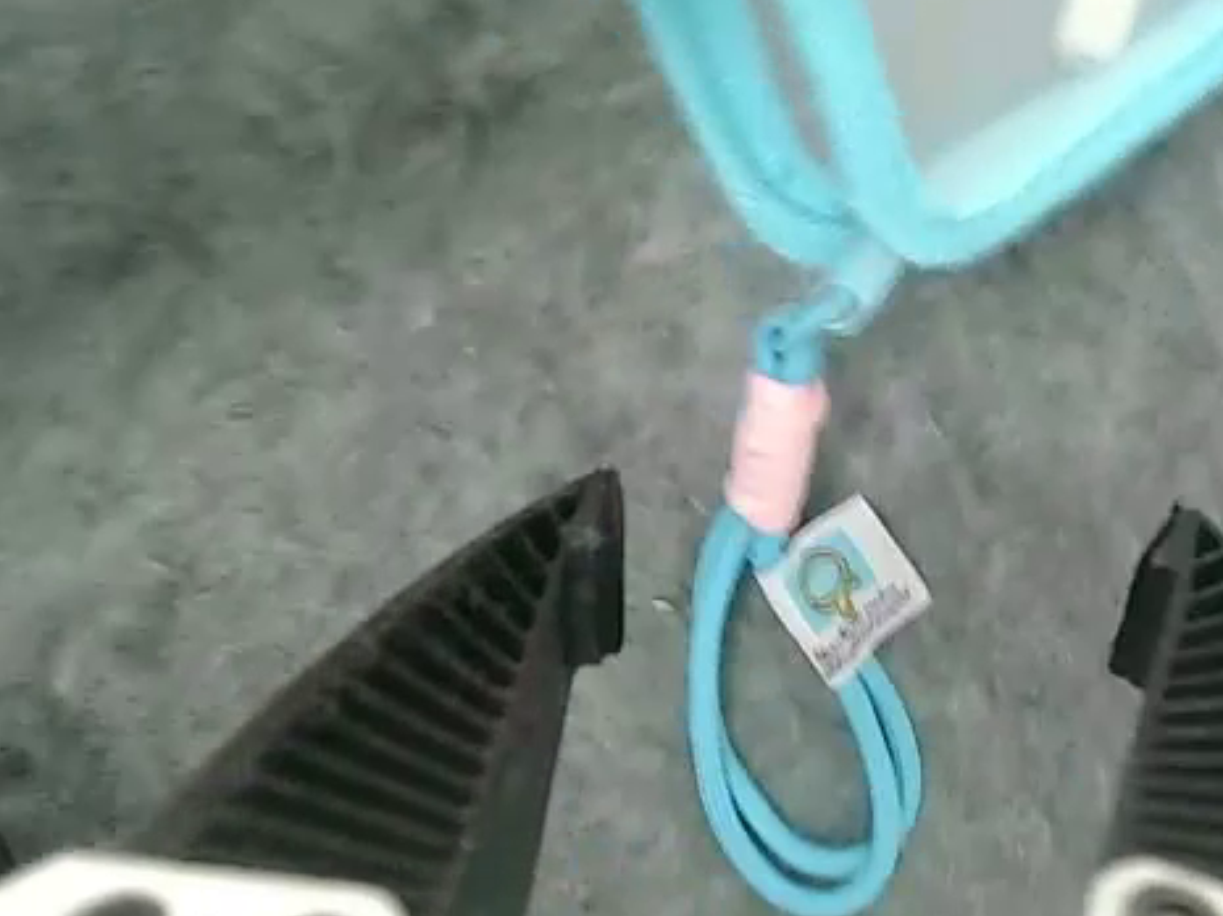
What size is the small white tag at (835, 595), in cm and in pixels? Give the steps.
Real span ~ 2.9 cm
Edges: (787, 631), (900, 549)
Span in pixels = sqrt((900 - 787)**2 + (631 - 549)**2) = 140 px
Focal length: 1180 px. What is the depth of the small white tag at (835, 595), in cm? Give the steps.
Depth = focal length * real span / span in pixels = 1180 * 2.9 / 140 = 24.4 cm
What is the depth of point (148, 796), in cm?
22.5
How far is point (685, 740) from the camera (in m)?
0.239
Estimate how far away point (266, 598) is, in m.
0.227
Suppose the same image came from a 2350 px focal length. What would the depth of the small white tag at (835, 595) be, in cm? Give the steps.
Depth = focal length * real span / span in pixels = 2350 * 2.9 / 140 = 48.7 cm
